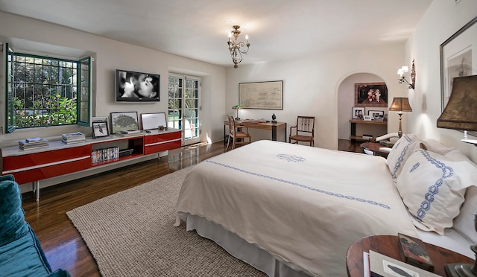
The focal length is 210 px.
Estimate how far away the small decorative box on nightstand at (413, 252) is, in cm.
87.2
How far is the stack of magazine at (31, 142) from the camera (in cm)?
283.2
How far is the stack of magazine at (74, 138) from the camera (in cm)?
321.7
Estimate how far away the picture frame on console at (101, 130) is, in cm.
368.2
